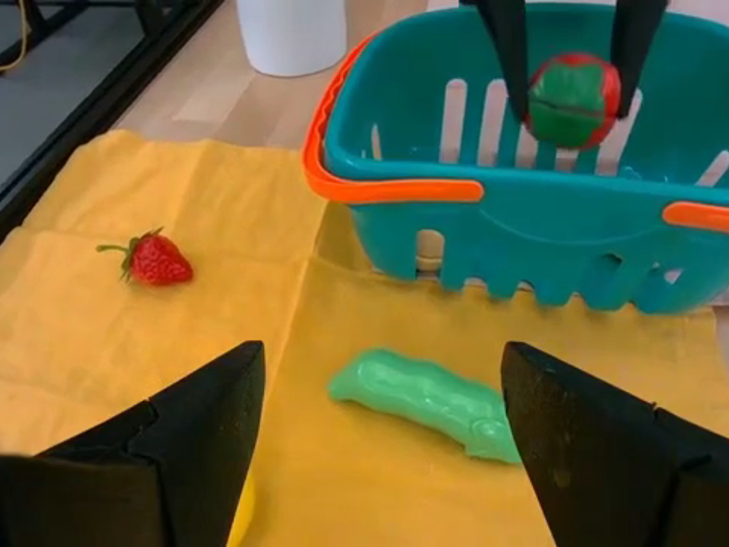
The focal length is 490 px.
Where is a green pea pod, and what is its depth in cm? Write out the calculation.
Position in the image: (403, 386)
Endpoints: (423, 425), (446, 371)
Span in pixels = sqrt((446 - 423)**2 + (425 - 371)**2) = 59 px
Actual span ~ 2.5 cm
Depth = focal length * actual span / span in pixels = 490 * 2.5 / 59 = 20.8 cm
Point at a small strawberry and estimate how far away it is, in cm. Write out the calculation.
Position in the image: (157, 265)
Endpoints: (137, 237), (151, 284)
Span in pixels = sqrt((151 - 137)**2 + (284 - 237)**2) = 49 px
Actual span ~ 2.8 cm
Depth = focal length * actual span / span in pixels = 490 * 2.8 / 49 = 28.0 cm
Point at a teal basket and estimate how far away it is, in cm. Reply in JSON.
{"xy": [638, 236], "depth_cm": 19.0}
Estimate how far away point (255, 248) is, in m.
0.306
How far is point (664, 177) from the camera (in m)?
0.304
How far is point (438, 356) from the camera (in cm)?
24.7
